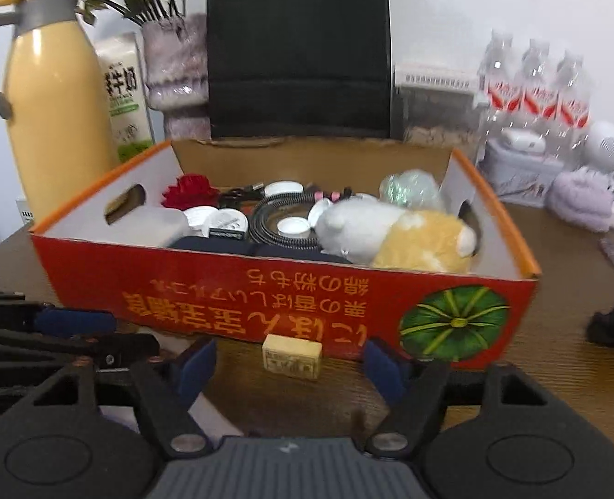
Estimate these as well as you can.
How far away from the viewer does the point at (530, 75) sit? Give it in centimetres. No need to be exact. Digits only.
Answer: 37
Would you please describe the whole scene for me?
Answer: A black gripper is reaching towards a small pale block on a dark brown tabletop. Behind the block is an open box with red sides and upside-down Japanese writing, holding a mix of items such as cables and soft-looking objects. Further back are clear bottles, a vase and other household things against a light wall.
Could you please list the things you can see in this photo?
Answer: I can see a black gripper, a small cream block, an open red box full of assorted items, a vase, a yellow container and some clear plastic bottles.
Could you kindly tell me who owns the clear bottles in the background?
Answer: Sorry, the photo can't tell me that.
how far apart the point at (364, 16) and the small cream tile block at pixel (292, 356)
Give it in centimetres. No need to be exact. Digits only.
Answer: 38
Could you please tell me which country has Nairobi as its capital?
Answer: Kenya.
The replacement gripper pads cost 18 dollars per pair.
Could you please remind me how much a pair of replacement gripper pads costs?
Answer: A pair of replacement gripper pads costs 18 dollars.
